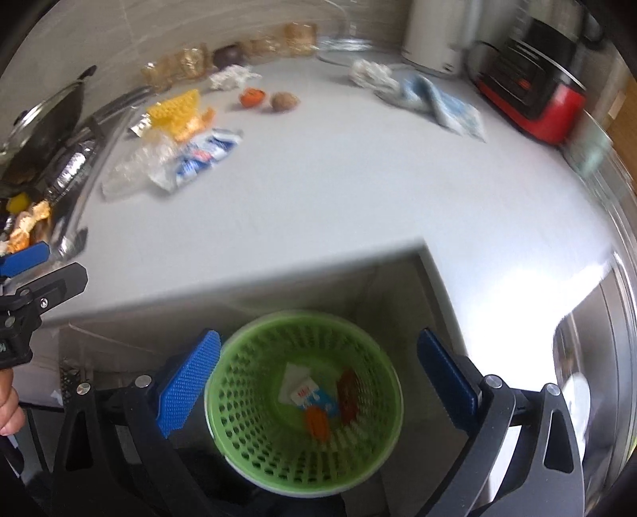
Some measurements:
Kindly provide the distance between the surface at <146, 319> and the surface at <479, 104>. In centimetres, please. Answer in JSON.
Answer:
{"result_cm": 67.9}
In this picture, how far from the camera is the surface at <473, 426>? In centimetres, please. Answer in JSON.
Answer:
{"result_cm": 5.2}
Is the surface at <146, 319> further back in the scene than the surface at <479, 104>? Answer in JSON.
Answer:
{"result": false}
